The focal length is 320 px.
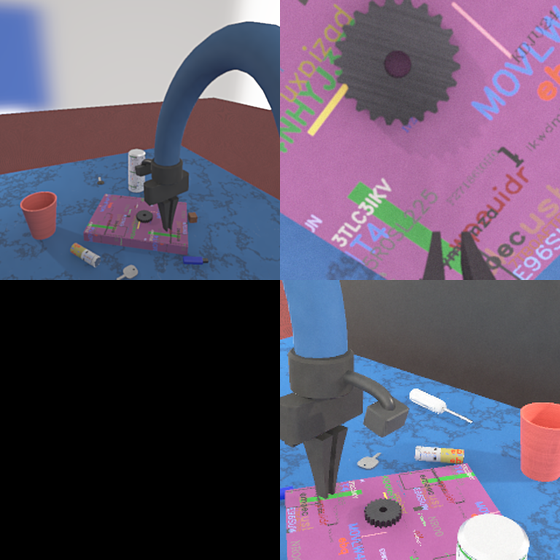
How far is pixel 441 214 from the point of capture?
134 mm

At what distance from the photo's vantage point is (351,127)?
0.122 meters

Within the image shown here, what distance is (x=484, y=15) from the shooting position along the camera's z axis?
0.371 ft

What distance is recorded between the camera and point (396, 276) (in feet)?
0.465

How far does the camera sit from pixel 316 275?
0.168m

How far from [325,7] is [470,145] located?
0.073 m

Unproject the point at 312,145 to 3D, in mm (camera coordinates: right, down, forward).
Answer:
(-41, 2, 123)

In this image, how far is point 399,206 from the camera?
132 millimetres

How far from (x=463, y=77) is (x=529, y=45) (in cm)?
2.6

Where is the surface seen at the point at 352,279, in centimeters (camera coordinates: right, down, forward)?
(-3.6, 7.4, 17.0)

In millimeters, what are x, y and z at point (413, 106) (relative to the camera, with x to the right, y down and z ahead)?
(-2, -12, 112)

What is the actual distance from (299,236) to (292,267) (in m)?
0.019

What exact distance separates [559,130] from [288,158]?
0.353 ft

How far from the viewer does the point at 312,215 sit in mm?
132

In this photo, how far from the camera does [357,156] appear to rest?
125 mm

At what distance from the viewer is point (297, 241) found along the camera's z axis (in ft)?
0.531
